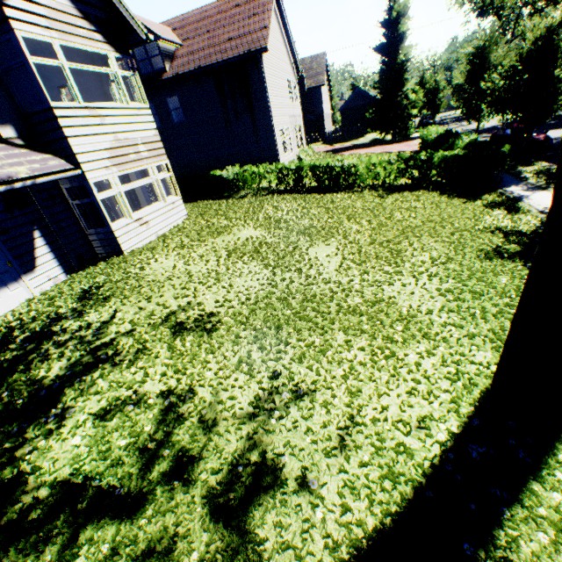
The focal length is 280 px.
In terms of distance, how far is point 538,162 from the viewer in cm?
1502

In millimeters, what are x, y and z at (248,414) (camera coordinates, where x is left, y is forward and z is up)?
(466, 3979, -1884)

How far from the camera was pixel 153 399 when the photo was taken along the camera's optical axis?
4223 mm

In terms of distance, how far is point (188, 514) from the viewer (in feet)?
9.75

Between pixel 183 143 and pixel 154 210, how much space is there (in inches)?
468

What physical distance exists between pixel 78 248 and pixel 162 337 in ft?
19.8

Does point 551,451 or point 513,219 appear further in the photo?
point 513,219

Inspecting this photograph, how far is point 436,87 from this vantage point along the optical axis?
33.7 m

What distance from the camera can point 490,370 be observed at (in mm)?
4324

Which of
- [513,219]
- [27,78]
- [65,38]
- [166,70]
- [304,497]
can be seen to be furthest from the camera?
[166,70]

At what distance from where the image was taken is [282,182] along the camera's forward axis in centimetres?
1591

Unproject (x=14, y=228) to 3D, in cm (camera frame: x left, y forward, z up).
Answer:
(717, 756, 141)

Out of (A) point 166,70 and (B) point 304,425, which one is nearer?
(B) point 304,425

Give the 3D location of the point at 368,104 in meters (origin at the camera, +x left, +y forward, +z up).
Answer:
(-12.24, 39.38, 24.67)

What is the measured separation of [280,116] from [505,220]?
52.1 feet

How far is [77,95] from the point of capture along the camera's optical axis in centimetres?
820

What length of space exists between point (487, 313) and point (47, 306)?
9974mm

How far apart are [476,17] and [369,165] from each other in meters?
57.6

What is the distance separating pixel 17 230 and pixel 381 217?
11590 millimetres

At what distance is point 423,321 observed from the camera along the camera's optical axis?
5461 mm

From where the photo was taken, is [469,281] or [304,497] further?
[469,281]

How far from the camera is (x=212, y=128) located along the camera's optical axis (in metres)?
19.2

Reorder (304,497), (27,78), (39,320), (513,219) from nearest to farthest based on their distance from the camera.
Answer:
(304,497) → (39,320) → (513,219) → (27,78)
